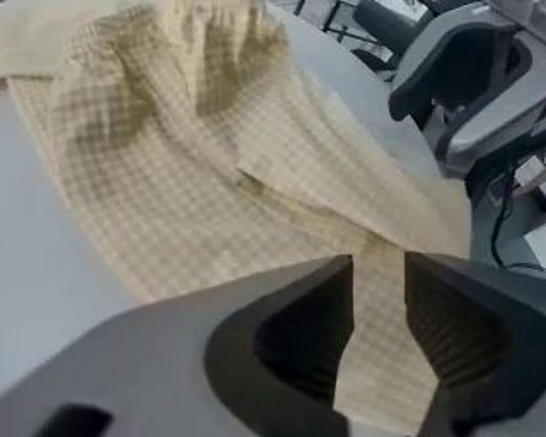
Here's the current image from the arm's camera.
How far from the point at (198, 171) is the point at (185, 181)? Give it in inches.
approximately 0.4 inches
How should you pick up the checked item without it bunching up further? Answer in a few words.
Pinch an edge and lift slowly
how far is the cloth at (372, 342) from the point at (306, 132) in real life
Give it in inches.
approximately 5.9 inches
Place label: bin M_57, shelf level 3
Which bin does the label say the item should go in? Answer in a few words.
Bin M_57
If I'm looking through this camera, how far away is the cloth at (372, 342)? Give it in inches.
approximately 6.2 inches
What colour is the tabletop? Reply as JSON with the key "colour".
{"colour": "white"}
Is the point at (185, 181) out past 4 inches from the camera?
yes
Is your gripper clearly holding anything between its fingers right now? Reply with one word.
No
